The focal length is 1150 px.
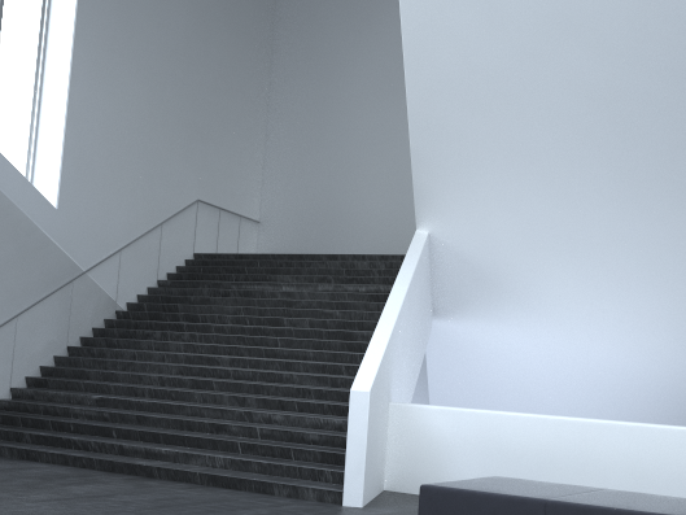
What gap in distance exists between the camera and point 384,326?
47.5 ft

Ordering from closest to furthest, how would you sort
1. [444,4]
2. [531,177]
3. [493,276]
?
[444,4], [531,177], [493,276]

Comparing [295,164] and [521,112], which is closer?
[521,112]

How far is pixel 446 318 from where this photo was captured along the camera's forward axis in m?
20.0

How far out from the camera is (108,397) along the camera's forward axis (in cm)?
1664

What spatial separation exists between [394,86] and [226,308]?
7.87m

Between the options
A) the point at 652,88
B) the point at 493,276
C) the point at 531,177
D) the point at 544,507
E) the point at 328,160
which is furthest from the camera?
the point at 328,160

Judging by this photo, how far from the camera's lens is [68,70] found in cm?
1904

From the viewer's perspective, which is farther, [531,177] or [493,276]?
[493,276]

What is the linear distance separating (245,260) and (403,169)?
14.0 ft

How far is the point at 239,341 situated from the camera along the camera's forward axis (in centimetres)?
1825

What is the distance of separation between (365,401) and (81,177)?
28.8 ft

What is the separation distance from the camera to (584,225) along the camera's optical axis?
16.0 meters

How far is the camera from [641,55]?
13245 mm

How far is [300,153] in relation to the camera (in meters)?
26.6

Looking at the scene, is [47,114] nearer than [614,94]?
No

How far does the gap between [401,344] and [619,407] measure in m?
5.25

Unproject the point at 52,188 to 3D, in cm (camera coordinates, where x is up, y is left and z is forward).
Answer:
(112, 469, 1889)

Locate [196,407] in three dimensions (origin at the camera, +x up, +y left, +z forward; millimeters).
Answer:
(-2036, 1977, 15730)

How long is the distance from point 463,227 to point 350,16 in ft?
32.9

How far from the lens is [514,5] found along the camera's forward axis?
45.5 ft

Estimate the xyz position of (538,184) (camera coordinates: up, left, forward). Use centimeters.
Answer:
(102, -274, 1598)

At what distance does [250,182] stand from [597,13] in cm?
1424
